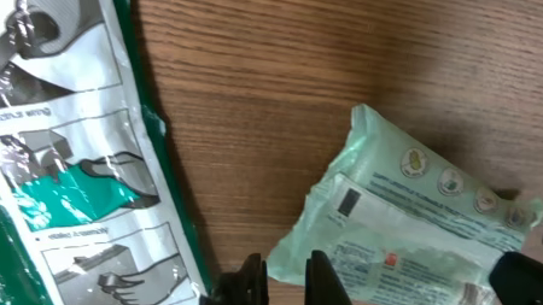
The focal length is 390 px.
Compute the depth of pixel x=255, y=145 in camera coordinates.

6.6 in.

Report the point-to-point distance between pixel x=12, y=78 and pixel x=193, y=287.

4.1 in.

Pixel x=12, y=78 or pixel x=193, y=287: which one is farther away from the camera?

Pixel x=193, y=287.

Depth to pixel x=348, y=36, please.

6.2 in.

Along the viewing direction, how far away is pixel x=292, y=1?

5.8 in.

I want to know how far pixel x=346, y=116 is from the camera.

6.7 in.

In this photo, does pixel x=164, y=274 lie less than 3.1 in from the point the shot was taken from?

No.

